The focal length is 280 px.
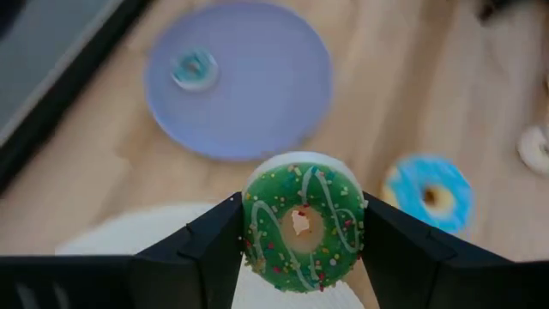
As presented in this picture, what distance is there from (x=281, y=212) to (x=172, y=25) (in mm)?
286

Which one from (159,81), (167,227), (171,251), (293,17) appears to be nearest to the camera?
(171,251)

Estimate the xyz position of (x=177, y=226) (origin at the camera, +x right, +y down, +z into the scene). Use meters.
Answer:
(-0.091, 0.062, 0.253)

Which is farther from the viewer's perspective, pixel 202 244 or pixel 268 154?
pixel 268 154

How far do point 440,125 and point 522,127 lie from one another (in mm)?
89

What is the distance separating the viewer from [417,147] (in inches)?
11.16

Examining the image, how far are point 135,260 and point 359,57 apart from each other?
1.065 ft

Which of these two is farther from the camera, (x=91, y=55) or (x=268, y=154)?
(x=91, y=55)

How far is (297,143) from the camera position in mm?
282

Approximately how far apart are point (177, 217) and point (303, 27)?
237mm

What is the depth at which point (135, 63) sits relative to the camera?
0.304m

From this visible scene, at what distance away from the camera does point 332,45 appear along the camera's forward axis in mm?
317

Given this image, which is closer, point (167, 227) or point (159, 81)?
point (167, 227)

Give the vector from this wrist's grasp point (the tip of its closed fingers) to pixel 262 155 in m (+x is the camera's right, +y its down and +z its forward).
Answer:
(-0.023, -0.021, 0.148)

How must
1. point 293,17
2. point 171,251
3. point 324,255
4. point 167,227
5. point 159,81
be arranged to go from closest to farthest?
point 171,251 → point 324,255 → point 167,227 → point 159,81 → point 293,17

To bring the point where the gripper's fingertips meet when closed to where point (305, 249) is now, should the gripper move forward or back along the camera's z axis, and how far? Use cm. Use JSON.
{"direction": "back", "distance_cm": 2.0}

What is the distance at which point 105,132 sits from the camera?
28.0 centimetres

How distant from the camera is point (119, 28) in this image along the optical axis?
1.022 feet

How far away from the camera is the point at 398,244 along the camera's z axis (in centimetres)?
7.2

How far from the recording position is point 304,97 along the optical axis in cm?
28.7

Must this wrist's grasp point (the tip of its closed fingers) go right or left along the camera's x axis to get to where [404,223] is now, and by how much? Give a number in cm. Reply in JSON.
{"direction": "right", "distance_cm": 2.5}

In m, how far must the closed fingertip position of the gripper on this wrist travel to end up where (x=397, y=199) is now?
0.169

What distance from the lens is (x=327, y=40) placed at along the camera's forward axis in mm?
319

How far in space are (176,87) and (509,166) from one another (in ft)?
1.153

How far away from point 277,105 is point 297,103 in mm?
20

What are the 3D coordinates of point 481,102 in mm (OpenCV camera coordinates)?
(224, -60, 300)

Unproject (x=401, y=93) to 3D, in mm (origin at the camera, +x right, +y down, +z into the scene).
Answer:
(137, -70, 301)
